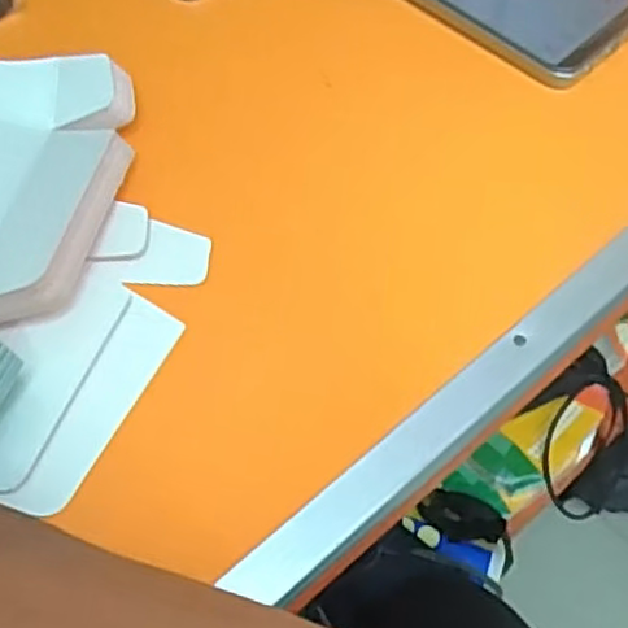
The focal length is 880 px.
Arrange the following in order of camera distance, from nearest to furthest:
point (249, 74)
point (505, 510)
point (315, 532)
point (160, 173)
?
point (315, 532) → point (160, 173) → point (249, 74) → point (505, 510)

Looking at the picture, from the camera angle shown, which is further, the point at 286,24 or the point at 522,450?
the point at 522,450

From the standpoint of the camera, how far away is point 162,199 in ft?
1.27

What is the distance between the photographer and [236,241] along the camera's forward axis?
38.0 cm

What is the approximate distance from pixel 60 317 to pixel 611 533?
0.96 meters

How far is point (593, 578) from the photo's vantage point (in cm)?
109.6

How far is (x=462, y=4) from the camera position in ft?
1.50

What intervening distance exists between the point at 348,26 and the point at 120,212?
16.2 centimetres

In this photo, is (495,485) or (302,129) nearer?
(302,129)

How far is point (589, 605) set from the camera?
42.59 inches

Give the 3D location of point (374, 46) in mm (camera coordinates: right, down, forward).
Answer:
(30, -134, 445)

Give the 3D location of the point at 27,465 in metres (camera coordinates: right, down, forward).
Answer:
(-0.102, 0.054, 0.310)

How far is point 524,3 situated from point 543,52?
0.04 metres

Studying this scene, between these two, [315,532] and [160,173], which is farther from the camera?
[160,173]

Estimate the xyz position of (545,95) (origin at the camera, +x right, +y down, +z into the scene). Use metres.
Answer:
(0.113, -0.107, 0.436)

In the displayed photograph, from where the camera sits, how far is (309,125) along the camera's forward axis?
420mm

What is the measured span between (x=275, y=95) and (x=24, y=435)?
0.677ft

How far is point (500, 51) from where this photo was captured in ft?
1.46

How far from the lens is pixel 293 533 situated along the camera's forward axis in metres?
0.30

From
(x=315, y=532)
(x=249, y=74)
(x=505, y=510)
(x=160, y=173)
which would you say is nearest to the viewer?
(x=315, y=532)

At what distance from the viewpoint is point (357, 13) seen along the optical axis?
455mm

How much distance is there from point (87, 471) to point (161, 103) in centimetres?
18.6

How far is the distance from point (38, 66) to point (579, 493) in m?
0.94
